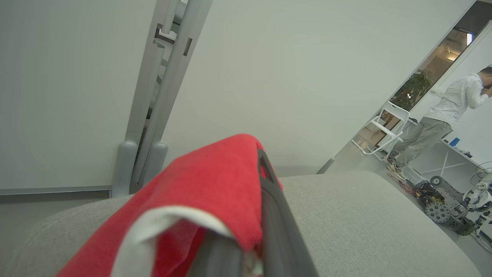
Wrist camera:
how wide would u say the garment near (429, 131) is
Roughly is fine.
=> 0.3 m
Figure out the length of the garment near (429, 131). Roughly is fine.
=> 0.8 m
